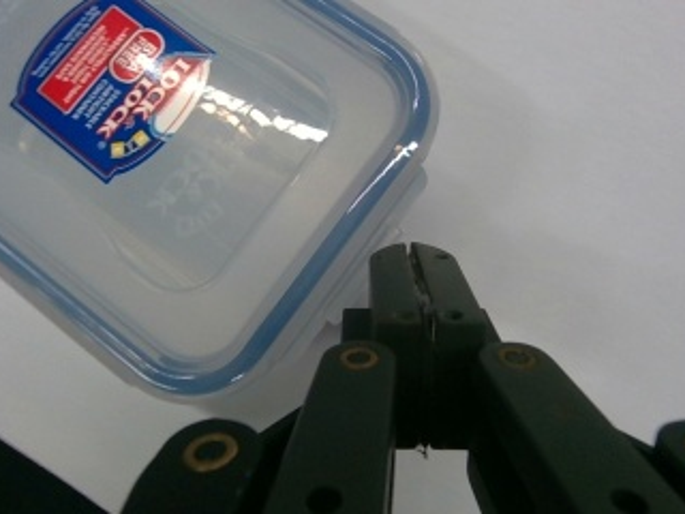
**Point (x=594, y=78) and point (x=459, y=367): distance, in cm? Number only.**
13.5

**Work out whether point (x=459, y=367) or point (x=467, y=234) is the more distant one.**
point (x=467, y=234)

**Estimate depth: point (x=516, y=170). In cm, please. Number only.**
15.8

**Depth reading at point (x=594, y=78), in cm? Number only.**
15.9

